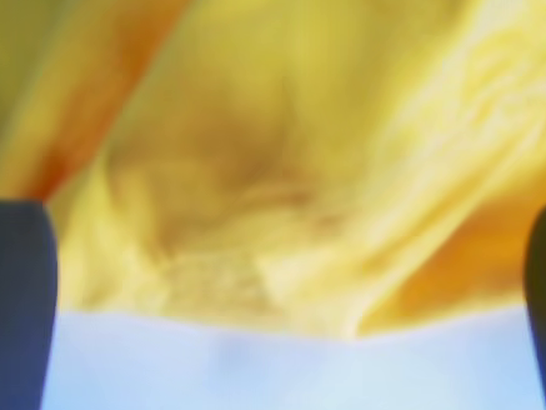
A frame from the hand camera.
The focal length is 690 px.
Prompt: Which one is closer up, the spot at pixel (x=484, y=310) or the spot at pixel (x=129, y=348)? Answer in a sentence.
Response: The spot at pixel (x=484, y=310) is in front.

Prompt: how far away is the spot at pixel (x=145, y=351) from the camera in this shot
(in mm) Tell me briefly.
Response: 208 mm.

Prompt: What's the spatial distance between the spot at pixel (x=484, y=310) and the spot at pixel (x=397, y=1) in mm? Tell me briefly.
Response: About 79 mm.

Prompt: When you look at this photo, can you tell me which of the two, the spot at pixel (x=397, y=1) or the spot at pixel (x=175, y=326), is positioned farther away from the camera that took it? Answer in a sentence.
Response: It's the spot at pixel (x=175, y=326).

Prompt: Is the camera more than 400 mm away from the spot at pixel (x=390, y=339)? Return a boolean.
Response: false

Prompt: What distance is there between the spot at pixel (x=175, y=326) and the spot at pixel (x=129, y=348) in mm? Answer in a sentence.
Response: My estimate is 18 mm.

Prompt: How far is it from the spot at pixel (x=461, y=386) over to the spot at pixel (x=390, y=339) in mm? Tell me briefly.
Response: Around 22 mm.

